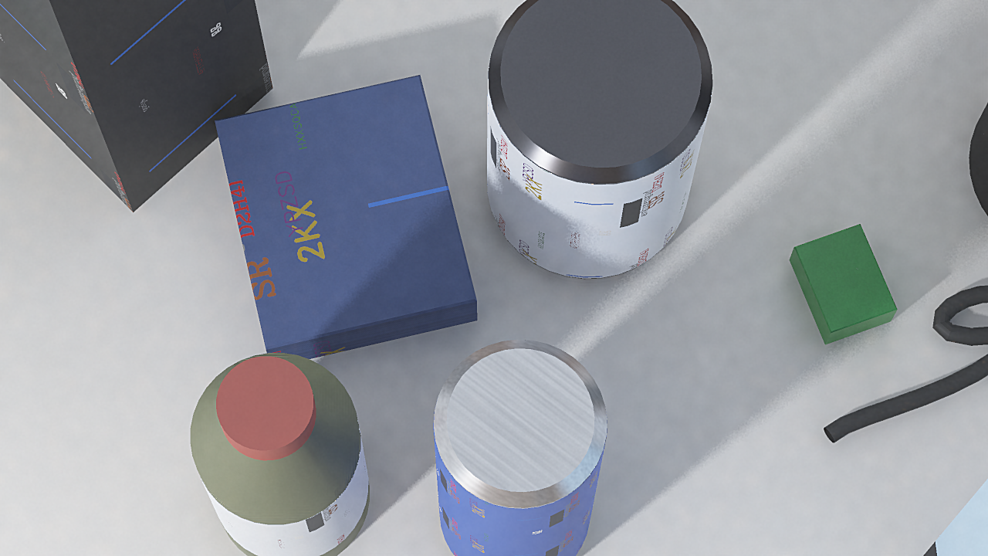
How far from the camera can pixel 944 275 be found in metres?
0.924

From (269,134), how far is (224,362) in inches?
3.30

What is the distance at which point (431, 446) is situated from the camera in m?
0.903

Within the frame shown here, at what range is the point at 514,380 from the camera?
0.772m

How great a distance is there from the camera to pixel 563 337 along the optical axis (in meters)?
0.916

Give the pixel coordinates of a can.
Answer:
(594, 130)

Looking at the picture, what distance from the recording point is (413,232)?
2.955 feet

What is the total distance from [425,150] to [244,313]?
0.088 metres

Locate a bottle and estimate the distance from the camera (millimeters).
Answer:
(282,456), 784 millimeters

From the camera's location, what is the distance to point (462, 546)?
0.853 meters

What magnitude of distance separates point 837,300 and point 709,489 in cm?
8.2

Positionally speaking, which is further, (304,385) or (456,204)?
(456,204)

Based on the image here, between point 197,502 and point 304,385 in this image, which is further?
point 197,502

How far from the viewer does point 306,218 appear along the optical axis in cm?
90.2

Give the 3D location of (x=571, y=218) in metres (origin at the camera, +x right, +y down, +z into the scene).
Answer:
(0.026, -0.020, 0.856)

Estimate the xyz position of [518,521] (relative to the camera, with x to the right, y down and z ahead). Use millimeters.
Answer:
(8, 75, 782)

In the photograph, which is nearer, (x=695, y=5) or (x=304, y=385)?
(x=304, y=385)

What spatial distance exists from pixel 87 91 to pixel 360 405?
0.162 metres

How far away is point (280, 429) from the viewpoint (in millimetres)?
775
